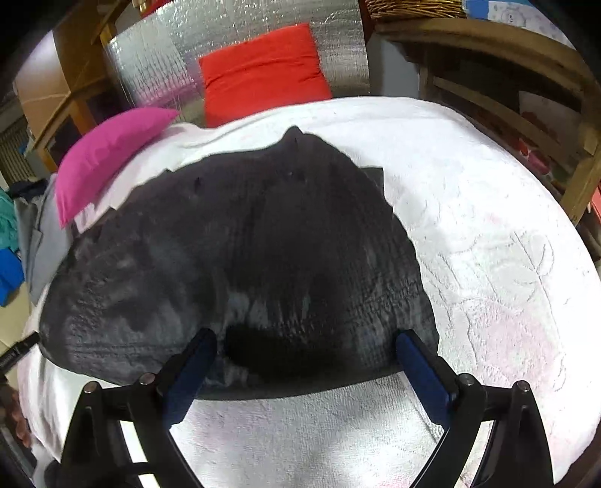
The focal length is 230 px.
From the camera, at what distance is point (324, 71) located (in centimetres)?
62.7

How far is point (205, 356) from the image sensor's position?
96 millimetres

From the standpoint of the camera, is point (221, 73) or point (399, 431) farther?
point (221, 73)

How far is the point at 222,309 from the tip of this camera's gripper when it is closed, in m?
0.05

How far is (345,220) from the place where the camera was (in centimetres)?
14.8

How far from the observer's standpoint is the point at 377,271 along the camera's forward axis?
12.6cm

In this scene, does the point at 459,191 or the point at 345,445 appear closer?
the point at 345,445

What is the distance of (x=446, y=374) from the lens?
6.8cm

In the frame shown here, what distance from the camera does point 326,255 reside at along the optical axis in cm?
13.7

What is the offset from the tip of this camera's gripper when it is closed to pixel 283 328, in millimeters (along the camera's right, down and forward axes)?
(-12, -2, -10)

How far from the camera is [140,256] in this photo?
0.16m

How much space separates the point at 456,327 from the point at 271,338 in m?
0.12

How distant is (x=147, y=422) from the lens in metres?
0.04

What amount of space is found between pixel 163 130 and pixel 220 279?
0.58 metres

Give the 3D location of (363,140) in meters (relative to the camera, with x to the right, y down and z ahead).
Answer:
(0.089, -0.180, 0.302)

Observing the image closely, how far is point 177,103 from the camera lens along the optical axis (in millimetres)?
683

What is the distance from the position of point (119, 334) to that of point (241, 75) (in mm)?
772

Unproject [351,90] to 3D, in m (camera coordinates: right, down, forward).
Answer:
(0.183, -0.650, 0.688)

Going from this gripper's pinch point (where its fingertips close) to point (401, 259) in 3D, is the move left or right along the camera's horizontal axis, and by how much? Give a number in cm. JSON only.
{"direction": "right", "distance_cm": 5.7}

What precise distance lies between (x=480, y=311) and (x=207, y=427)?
0.21 metres

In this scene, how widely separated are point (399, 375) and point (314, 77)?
760mm

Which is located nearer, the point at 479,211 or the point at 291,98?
the point at 479,211

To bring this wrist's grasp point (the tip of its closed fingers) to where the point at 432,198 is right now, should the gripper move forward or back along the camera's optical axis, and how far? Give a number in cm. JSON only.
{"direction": "forward", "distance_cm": 7.9}

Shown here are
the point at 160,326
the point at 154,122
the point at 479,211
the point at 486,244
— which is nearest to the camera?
the point at 160,326

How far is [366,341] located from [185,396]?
0.09 meters

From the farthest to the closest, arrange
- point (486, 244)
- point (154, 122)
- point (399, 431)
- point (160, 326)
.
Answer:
point (154, 122)
point (486, 244)
point (160, 326)
point (399, 431)

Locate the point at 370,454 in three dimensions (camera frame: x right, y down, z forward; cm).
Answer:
(3.9, 11.3, 9.7)
